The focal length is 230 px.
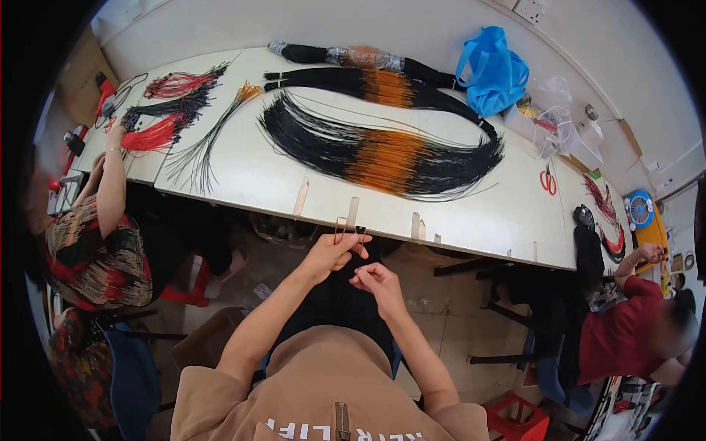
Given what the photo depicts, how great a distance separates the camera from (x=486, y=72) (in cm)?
49.1

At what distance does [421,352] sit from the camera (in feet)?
1.194

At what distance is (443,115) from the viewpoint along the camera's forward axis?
0.542m

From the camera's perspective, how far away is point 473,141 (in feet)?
1.781

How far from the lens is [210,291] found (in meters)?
0.918

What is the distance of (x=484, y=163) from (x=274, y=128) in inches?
20.88

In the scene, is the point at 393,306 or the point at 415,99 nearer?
the point at 393,306

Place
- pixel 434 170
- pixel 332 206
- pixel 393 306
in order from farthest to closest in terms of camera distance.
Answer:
pixel 434 170, pixel 332 206, pixel 393 306

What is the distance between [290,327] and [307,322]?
5.0 cm

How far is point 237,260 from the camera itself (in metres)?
1.015

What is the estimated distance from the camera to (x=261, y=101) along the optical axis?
471mm

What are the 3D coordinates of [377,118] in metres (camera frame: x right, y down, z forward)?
(0.018, -0.271, 0.507)

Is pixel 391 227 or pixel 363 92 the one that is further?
pixel 363 92

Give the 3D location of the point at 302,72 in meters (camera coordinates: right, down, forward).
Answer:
(-0.190, -0.444, 0.507)

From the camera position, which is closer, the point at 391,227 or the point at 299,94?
the point at 391,227

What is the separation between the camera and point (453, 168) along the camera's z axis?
49.7 centimetres

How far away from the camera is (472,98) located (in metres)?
0.549

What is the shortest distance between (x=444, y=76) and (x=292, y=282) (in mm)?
708

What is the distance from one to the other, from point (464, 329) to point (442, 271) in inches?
15.33

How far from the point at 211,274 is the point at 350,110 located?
1025 mm

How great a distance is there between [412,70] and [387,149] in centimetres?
30.9

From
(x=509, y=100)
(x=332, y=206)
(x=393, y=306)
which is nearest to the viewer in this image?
(x=393, y=306)

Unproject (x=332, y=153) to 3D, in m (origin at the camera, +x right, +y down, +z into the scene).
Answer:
(-0.078, -0.158, 0.452)
